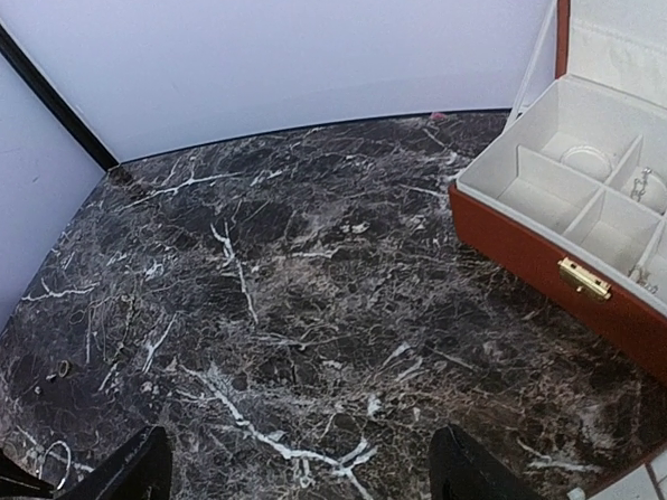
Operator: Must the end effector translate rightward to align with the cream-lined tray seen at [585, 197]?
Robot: yes
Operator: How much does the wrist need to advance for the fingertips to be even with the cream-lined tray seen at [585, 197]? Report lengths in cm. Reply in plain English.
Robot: In the pointing direction, the distance still to close between the jaws and the cream-lined tray seen at [585, 197] is 17.1 centimetres.
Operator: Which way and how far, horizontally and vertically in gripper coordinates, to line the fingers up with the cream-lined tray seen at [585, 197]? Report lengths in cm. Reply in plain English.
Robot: To center the cream-lined tray seen at [585, 197] on the tool axis, the gripper moves 22.0 centimetres to the right and 2.5 centimetres up.
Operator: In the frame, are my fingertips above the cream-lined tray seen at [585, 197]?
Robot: No.
